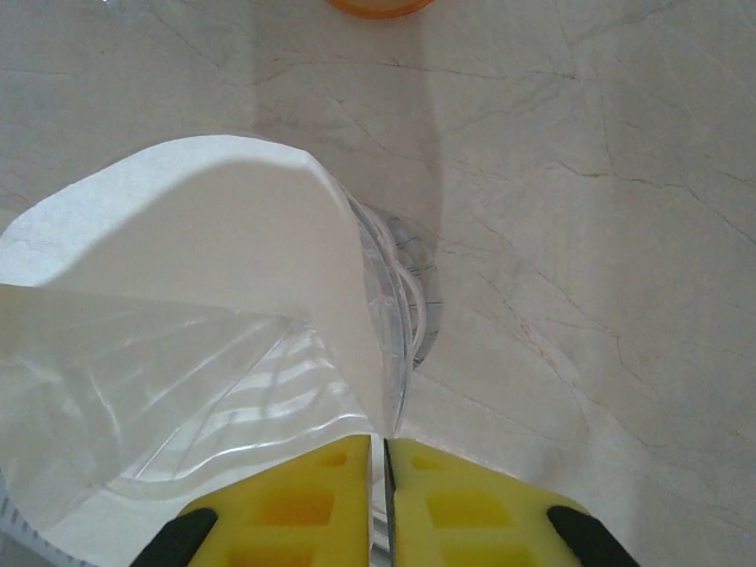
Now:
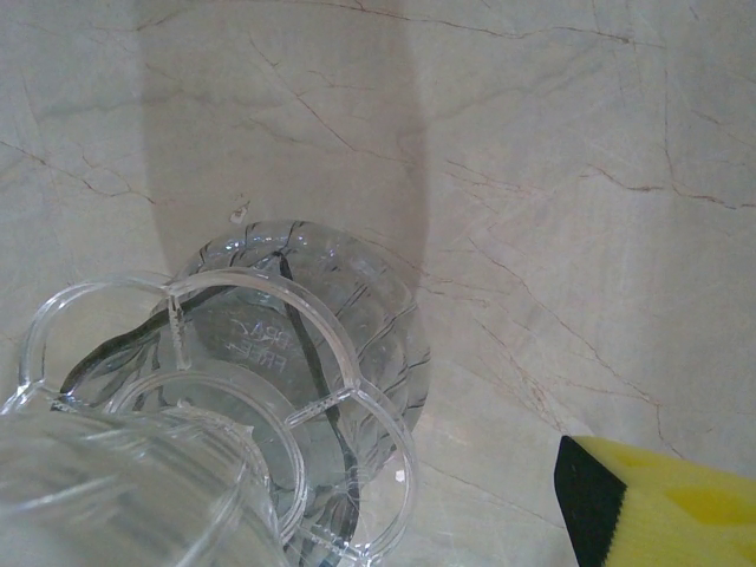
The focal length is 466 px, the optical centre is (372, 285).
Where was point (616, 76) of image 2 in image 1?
[568, 100]
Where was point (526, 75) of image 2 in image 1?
[506, 102]
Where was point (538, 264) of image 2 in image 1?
[520, 230]
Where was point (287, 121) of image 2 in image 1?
[348, 137]
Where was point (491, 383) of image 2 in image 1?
[490, 320]
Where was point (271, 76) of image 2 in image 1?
[338, 109]
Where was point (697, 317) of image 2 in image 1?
[641, 267]
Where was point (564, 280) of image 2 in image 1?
[540, 241]
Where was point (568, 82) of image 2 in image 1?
[536, 105]
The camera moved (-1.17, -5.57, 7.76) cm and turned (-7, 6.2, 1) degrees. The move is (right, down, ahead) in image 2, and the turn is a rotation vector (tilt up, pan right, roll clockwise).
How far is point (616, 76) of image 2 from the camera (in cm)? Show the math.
Same point in image 1: (568, 100)
Lens distortion: small
Corrected for the turn = (568, 100) rotated by (7, -6.2, -1) degrees = (517, 36)
Disparity in x = 517 − 616 = -99 px
Pixels from centre = 517 − 372 = 145 px
Depth = (focal length × move right − pixels from centre × move ahead) / disparity = (466 × (-1.17) − 145 × 7.76) / (-99) = (-545.22 − 1125.2) / (-99) = -1670.42 / (-99) = 16.9 cm
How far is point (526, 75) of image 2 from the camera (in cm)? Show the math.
Same point in image 1: (506, 102)
Lens distortion: small
Corrected for the turn = (506, 102) rotated by (7, -6.2, -1) degrees = (455, 36)
Disparity in x = 455 − 526 = -71 px
Pixels from centre = 455 − 372 = 83 px
Depth = (focal length × move right − pixels from centre × move ahead) / disparity = (466 × (-1.17) − 83 × 7.76) / (-71) = (-545.22 − 644.08) / (-71) = -1189.3 / (-71) = 16.8 cm
